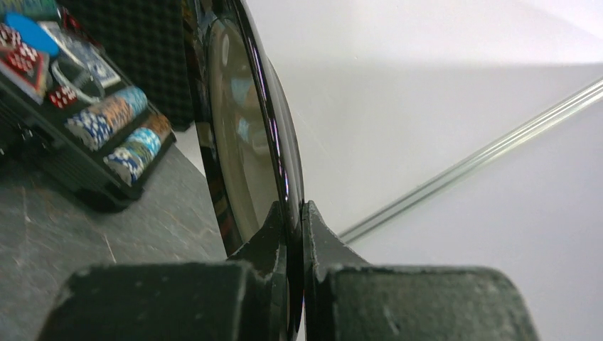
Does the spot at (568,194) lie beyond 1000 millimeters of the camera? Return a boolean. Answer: False
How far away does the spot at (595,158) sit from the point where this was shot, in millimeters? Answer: 650 millimeters
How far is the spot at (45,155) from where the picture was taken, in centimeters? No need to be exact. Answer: 29 centimeters
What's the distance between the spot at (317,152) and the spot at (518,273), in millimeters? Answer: 508 millimeters
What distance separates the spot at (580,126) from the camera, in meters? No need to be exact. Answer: 0.66 meters
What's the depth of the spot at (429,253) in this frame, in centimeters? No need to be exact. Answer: 76 centimeters
